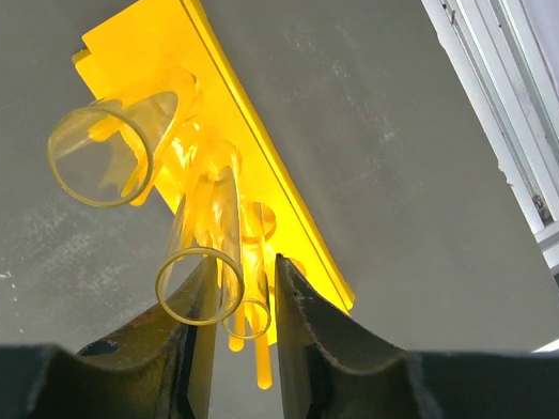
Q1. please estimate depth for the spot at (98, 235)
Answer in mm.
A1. Around 280 millimetres.

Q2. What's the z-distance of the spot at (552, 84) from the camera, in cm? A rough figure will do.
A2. Around 31 centimetres.

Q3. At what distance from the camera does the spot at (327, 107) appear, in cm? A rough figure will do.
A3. Around 26 centimetres.

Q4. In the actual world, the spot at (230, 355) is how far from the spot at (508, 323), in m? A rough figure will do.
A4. Around 0.23 metres.

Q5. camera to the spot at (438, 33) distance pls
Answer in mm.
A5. Around 258 millimetres.

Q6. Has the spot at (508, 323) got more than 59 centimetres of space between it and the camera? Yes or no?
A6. No.

